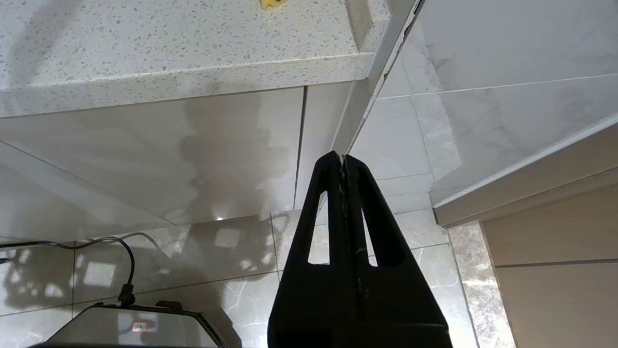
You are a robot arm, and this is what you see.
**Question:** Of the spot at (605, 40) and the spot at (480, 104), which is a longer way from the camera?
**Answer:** The spot at (480, 104).

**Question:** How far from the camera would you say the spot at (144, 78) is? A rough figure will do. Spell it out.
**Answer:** Two hundred seventy-six millimetres.

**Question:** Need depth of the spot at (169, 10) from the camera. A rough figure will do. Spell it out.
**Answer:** Two hundred ninety millimetres.

